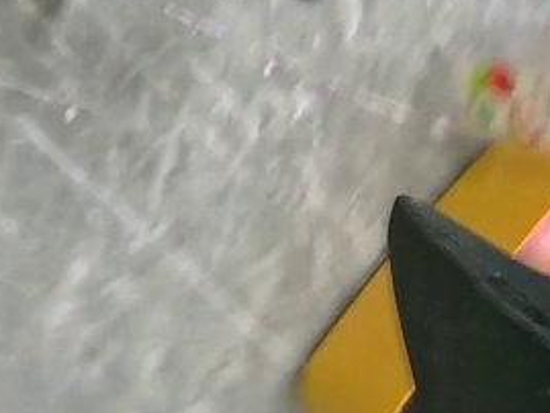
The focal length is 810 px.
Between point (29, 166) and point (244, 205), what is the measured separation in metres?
0.152

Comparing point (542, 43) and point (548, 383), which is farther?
point (542, 43)

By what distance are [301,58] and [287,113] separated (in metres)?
0.040

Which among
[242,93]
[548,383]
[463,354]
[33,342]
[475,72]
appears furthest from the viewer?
[475,72]

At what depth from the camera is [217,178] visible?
1.794 ft

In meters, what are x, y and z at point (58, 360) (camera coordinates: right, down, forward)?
(-0.140, 0.098, 0.518)

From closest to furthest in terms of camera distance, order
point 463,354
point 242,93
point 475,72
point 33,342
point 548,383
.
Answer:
point 548,383 → point 463,354 → point 33,342 → point 242,93 → point 475,72

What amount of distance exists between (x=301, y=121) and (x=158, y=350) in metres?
0.185

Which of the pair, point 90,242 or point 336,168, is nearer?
point 90,242

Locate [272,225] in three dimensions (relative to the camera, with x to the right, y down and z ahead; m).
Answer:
(-0.003, 0.013, 0.576)

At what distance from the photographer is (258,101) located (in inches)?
21.66

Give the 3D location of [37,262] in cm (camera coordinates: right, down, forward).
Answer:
(-14.9, 3.5, 49.8)

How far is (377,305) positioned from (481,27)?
230 millimetres

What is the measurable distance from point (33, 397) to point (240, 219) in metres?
0.178

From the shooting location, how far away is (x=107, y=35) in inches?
19.26

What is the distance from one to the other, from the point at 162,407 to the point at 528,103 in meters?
0.320

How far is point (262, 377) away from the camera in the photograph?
1.961 feet

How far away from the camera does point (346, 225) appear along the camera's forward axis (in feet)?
1.990

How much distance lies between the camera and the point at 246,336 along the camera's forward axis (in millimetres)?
584

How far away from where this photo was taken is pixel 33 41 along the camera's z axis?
1.534 ft

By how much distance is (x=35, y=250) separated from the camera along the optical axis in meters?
0.496

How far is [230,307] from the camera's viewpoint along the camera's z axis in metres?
0.572
